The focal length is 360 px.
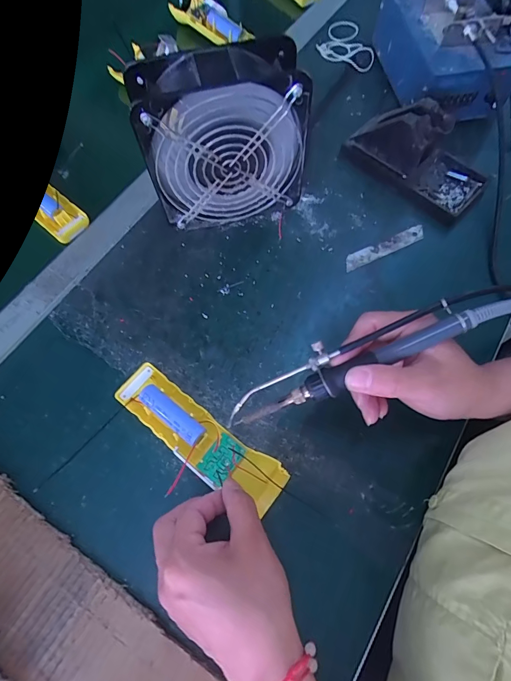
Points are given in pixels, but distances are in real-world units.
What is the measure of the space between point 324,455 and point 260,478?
6.5cm

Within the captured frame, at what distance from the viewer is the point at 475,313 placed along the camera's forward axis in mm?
240

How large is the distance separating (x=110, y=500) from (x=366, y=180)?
1.400ft

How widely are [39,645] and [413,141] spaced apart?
0.546m

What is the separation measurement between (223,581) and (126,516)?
0.418 feet

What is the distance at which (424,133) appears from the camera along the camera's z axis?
0.371 m

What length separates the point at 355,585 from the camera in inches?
11.08

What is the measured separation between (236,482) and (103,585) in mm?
125

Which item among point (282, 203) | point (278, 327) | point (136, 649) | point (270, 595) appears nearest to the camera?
point (270, 595)

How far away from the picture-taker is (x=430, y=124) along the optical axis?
36.5 cm

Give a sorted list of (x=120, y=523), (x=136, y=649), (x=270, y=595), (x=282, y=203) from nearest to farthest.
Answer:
(x=270, y=595) → (x=136, y=649) → (x=120, y=523) → (x=282, y=203)

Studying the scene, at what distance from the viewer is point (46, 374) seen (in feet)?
1.136

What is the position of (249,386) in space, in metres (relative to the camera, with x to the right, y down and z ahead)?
(-0.006, 0.044, 0.340)

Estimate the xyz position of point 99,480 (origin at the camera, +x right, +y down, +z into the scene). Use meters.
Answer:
(-0.134, 0.120, 0.311)

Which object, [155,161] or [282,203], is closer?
[155,161]

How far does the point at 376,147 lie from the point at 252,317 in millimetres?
243

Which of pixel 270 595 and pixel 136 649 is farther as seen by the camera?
pixel 136 649

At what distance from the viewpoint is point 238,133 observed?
308mm

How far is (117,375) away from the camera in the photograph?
345 millimetres

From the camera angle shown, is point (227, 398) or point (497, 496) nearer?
point (497, 496)

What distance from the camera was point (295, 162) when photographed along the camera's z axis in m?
0.355

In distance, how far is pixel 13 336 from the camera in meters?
0.360

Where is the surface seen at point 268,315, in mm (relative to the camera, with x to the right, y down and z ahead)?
(13, -25, 366)
